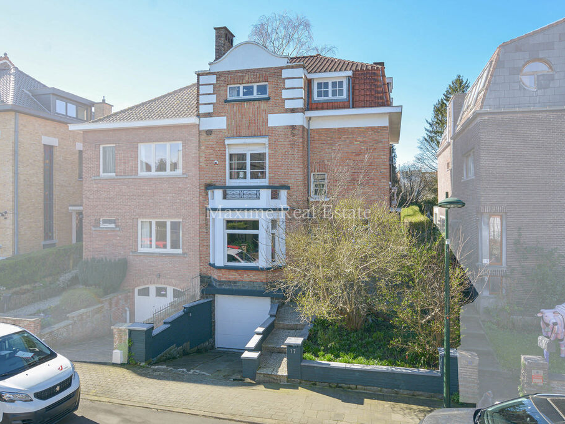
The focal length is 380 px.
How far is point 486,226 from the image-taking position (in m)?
14.8

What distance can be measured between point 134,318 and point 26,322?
5.27 metres

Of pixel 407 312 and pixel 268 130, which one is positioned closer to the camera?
pixel 407 312

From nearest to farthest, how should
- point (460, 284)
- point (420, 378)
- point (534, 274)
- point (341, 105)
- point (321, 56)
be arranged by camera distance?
point (420, 378) → point (460, 284) → point (534, 274) → point (341, 105) → point (321, 56)

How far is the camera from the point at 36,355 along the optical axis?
26.2 ft

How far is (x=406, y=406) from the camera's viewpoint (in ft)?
28.6

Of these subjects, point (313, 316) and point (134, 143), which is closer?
point (313, 316)

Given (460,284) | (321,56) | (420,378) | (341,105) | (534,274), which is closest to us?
(420,378)

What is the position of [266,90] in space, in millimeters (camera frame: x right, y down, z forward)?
(-683, -5134, 16213)

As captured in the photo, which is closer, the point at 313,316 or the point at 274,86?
the point at 313,316

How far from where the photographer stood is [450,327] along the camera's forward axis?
10041mm

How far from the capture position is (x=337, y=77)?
16342 millimetres

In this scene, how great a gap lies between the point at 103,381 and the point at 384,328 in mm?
8039

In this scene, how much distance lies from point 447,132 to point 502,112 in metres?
10.3

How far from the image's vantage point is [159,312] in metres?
14.1

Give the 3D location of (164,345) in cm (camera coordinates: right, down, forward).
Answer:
(-380, 427, 1236)

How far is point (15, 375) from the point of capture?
23.6ft

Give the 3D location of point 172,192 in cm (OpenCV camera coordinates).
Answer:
(-491, -88, 1713)

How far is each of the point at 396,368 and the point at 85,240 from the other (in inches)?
610

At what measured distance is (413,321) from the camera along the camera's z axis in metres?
10.2

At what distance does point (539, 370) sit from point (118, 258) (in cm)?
1636

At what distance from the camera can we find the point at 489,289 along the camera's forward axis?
47.7ft

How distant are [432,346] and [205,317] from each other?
894cm
